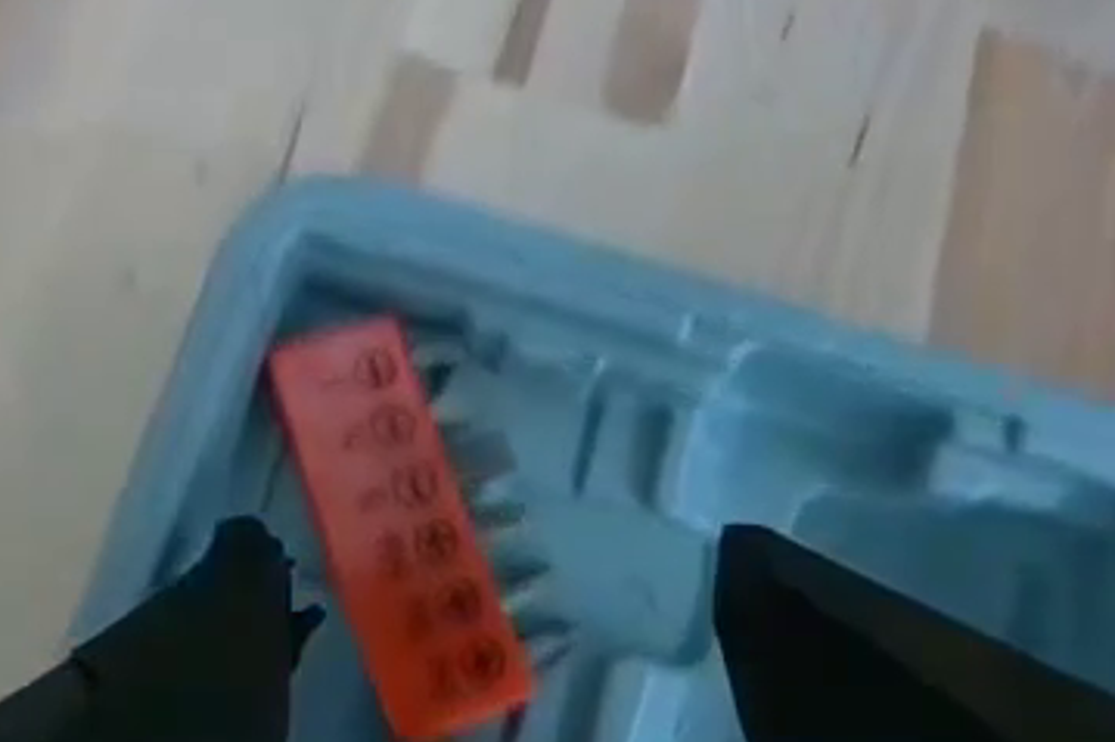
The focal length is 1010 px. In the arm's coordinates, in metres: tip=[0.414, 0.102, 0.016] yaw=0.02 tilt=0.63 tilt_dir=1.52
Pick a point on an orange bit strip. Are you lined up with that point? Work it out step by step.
Orange bit strip: at (402, 532)
Spot straight below the gripper: (508, 587)
Error right in the image ≈ -0.013 m
Error up in the image ≈ 0.006 m
Image right, in the arm's axes = (cos(yaw), sin(yaw)) = (cos(0.02), sin(0.02)) = (1.000, 0.020)
Image up, in the arm's axes = (-sin(yaw), cos(yaw)) = (-0.020, 1.000)
Move = error right × image right + error up × image up = -0.013 × (1.000, 0.020) + 0.006 × (-0.020, 1.000) = (-0.013, 0.006) m
Target = tip + move = (0.414, 0.102) + (-0.013, 0.006) = (0.401, 0.108) m
Length of the move = √((-0.013)² + 0.006²) = 0.014 m
Lined up (within 0.02 m)? 0.014 < 0.02, so yes
